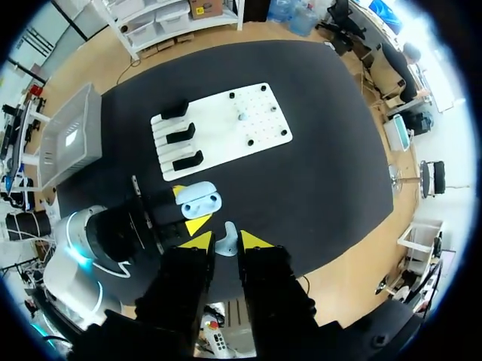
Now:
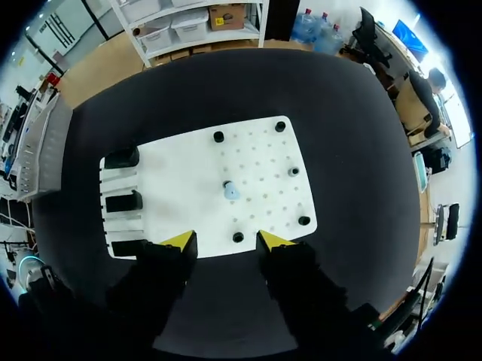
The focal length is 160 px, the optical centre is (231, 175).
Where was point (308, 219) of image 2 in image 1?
[285, 131]
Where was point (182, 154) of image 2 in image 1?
[212, 106]
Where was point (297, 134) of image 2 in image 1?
[274, 92]
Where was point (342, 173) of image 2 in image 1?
[304, 110]
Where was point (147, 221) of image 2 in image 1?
[195, 146]
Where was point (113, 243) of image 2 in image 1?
[173, 162]
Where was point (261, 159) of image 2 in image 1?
[256, 104]
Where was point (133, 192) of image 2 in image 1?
[189, 126]
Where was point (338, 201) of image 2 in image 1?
[304, 125]
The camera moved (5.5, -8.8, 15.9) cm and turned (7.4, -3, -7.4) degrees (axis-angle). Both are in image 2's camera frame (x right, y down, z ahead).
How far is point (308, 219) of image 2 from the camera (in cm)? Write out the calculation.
Same point in image 1: (285, 131)
Lens distortion: too large to triangulate
Depth by eye ~ 16.3 cm
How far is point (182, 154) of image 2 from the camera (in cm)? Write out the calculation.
Same point in image 1: (212, 106)
Lens distortion: too large to triangulate
Depth by eye ~ 19.2 cm
